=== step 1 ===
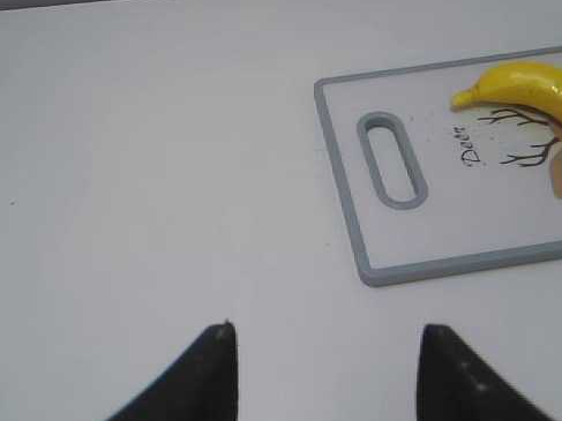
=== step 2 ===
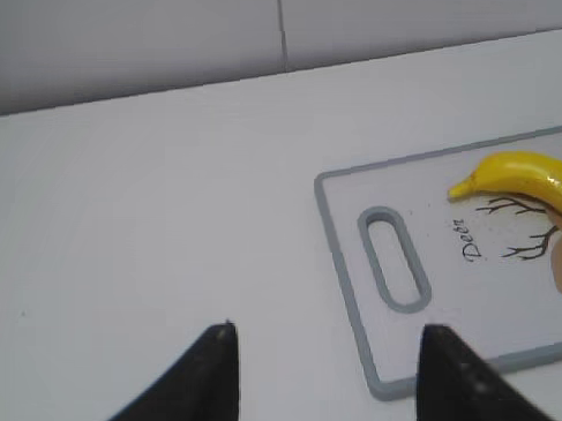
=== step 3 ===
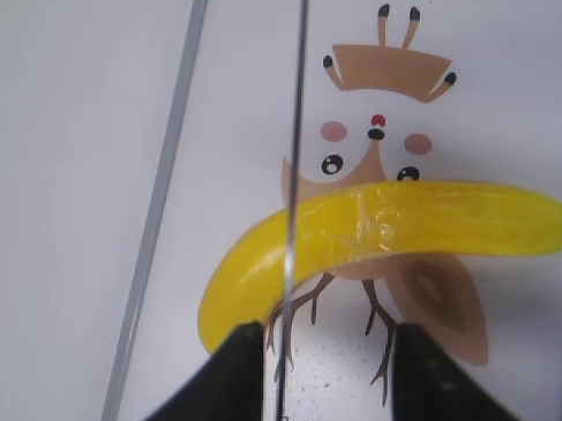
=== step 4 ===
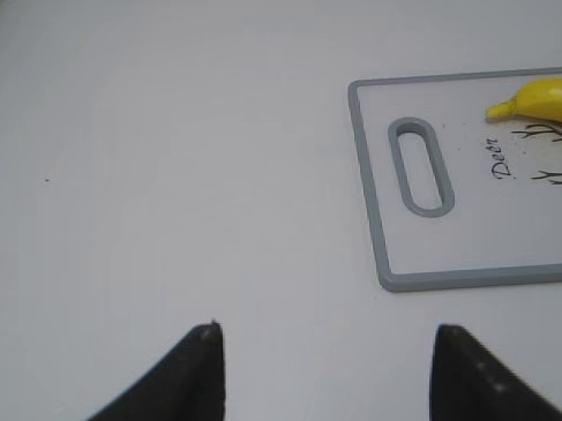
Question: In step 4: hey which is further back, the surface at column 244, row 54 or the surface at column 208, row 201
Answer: surface at column 244, row 54

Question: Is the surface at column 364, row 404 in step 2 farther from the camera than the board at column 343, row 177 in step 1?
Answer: No

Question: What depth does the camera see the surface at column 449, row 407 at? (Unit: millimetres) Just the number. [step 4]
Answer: 103

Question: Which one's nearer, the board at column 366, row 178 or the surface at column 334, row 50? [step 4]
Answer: board at column 366, row 178

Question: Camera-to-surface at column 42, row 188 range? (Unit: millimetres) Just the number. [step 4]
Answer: 480

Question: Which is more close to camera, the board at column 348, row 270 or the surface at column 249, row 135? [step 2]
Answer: board at column 348, row 270

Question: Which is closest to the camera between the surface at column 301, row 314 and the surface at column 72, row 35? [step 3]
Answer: surface at column 301, row 314

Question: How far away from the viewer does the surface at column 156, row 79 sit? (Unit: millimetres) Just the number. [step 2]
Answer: 709

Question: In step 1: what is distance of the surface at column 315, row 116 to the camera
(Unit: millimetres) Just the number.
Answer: 510

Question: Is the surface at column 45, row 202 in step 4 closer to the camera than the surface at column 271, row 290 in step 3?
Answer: No

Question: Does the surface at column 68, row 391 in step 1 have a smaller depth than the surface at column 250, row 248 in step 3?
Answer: No

